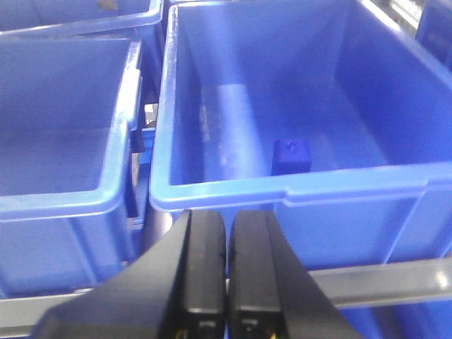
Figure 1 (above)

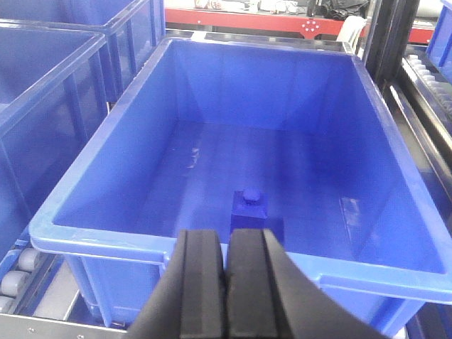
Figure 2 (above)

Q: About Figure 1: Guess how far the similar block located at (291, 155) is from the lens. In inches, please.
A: 18.2 inches.
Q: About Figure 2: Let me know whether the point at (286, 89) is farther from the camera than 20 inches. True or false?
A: True.
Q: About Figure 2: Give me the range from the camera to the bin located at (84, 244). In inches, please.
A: 10.9 inches.
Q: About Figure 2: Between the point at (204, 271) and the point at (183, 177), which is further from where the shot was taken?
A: The point at (183, 177).
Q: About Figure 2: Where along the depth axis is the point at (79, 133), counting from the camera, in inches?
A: 24.2 inches.
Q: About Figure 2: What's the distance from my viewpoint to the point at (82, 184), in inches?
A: 13.6 inches.
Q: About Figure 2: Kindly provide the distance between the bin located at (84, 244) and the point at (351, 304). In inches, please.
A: 9.2 inches.
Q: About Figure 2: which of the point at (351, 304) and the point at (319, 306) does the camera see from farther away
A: The point at (351, 304).
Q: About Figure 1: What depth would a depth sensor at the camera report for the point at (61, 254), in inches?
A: 13.7 inches.
